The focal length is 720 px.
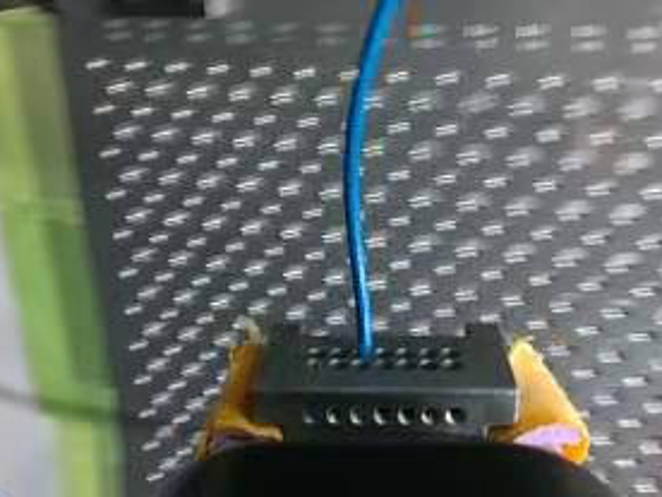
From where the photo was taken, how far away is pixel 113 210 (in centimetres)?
35.6

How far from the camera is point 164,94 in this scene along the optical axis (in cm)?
32.8

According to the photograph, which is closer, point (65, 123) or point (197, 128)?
point (197, 128)

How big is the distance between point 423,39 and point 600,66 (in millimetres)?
68

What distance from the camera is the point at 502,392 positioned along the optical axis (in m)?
0.106

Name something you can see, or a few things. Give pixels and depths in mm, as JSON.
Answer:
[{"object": "black connector", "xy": [389, 378], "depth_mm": 109}]

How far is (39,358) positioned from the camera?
0.403 m

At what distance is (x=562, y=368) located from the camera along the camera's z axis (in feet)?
0.996

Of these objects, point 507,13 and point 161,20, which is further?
point 161,20

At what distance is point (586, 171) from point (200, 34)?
0.170 metres

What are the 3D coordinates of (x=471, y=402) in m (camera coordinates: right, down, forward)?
(0.021, 0.023, 0.106)

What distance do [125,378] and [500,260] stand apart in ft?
0.686

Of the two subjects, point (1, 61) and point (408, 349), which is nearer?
point (408, 349)

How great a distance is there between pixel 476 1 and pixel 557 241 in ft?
0.324

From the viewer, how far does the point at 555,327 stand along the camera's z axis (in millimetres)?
299

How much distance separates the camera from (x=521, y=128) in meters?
0.280

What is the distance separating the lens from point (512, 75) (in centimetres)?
27.6

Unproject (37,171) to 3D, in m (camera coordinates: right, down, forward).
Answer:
(-0.143, -0.037, 0.364)
